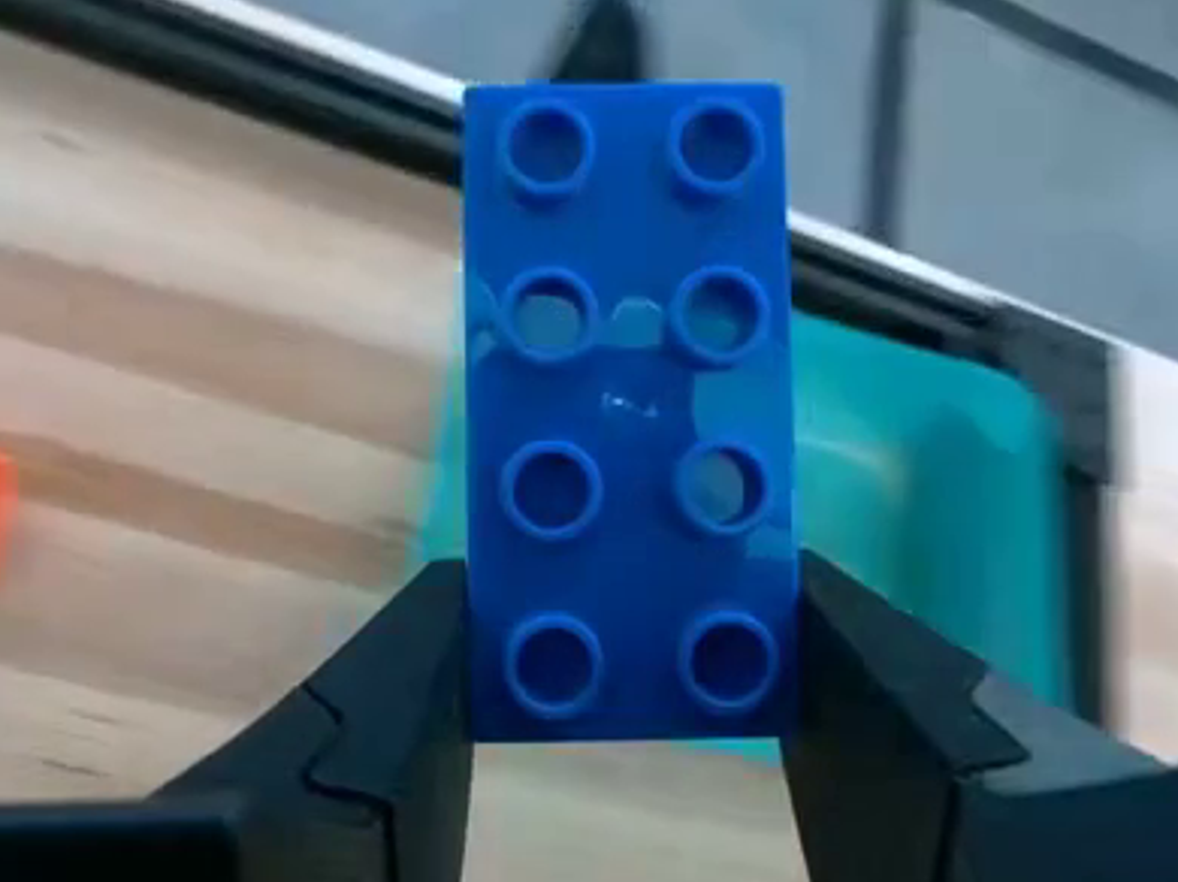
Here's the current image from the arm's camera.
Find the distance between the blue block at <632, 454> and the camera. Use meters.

Close to 0.092 m.

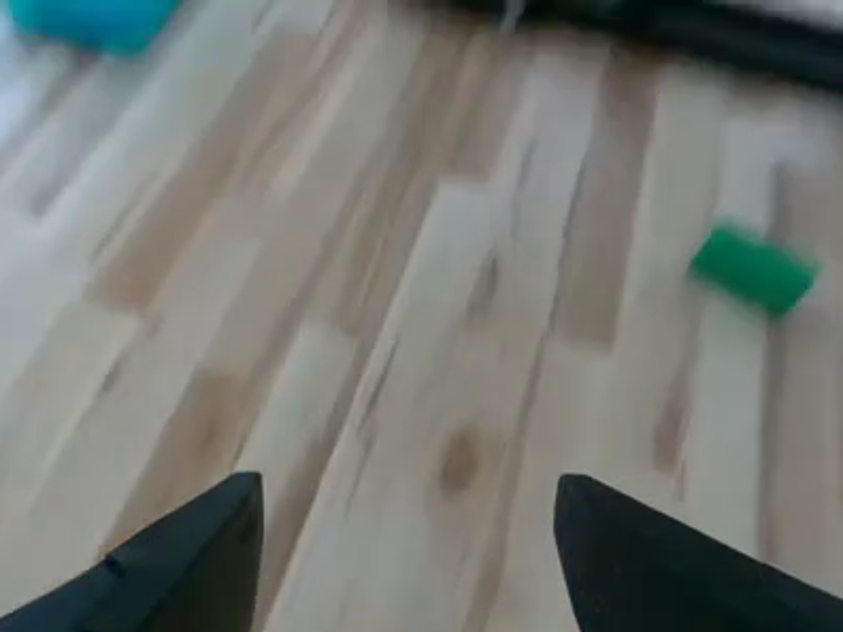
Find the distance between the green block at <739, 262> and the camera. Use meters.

Close to 0.416 m.

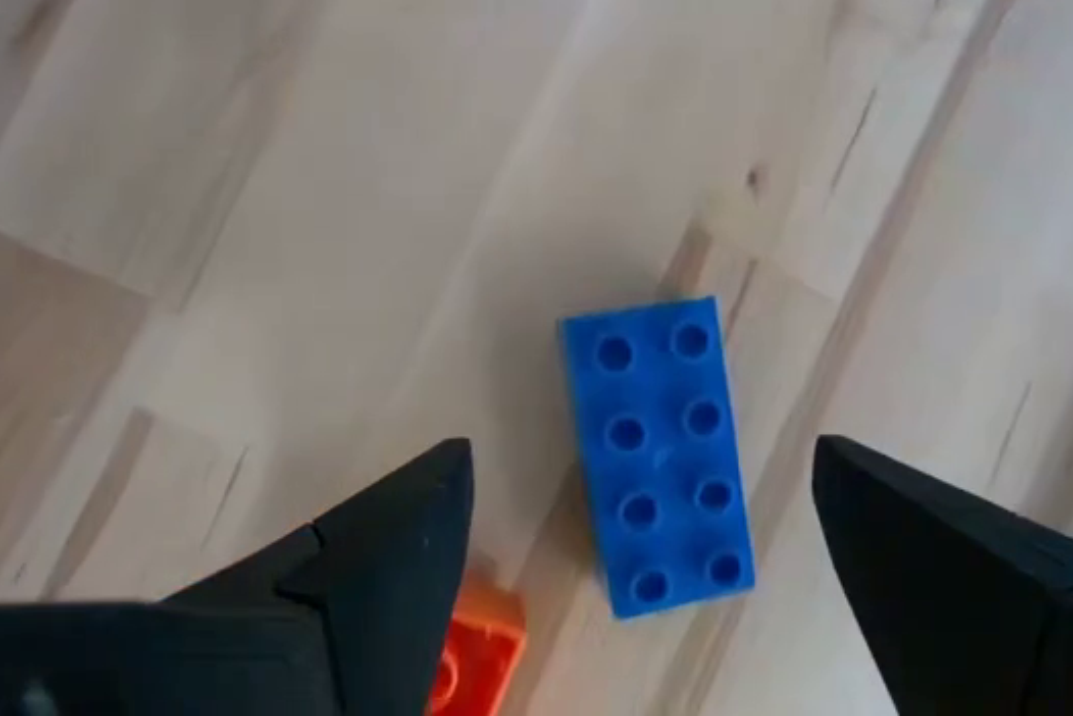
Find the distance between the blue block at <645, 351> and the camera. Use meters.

Close to 0.139 m.

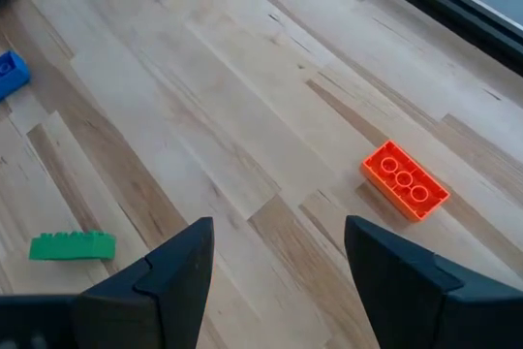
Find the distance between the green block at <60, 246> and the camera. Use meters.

Close to 0.284 m.

